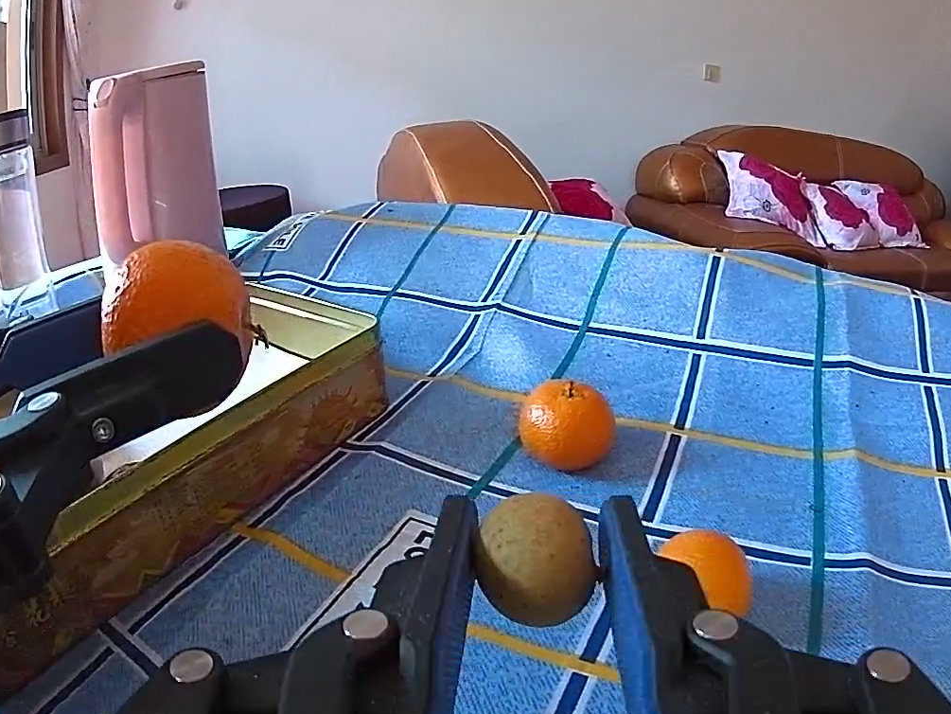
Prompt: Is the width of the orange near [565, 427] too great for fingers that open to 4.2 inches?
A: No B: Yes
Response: A

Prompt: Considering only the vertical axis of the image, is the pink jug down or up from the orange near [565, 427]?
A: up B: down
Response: A

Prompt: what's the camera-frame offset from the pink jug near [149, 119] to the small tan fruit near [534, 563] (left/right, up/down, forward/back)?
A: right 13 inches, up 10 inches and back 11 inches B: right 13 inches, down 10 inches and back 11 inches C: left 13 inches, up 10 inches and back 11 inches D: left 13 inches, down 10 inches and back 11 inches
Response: B

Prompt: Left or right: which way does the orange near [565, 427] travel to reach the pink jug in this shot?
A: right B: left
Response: B

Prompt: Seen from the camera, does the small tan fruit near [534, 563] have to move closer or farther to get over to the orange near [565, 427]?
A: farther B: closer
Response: A

